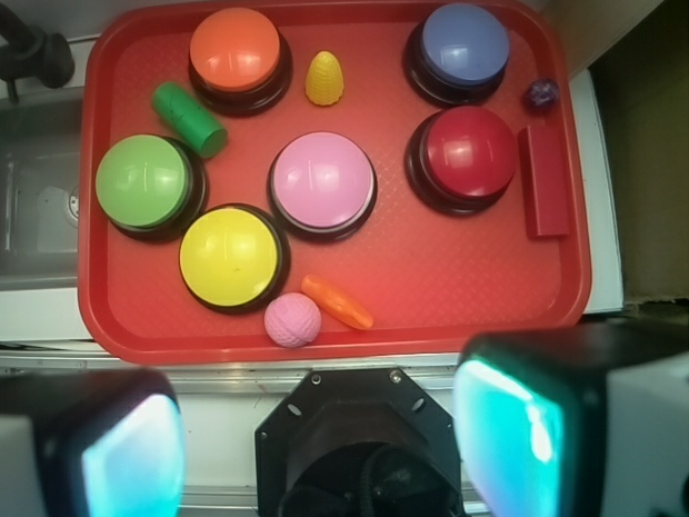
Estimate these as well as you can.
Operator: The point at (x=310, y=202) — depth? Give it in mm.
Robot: Its depth is about 268mm.
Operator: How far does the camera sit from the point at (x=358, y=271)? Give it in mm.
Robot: The point at (x=358, y=271) sits about 294mm away.
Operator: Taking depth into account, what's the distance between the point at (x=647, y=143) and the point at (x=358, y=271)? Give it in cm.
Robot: 26.3cm or so.
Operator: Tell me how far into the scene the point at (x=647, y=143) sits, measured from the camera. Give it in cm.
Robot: That's 29.3cm.
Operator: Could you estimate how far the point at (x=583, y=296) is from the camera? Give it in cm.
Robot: Maybe 29.3cm.
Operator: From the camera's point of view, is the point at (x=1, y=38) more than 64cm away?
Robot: No.
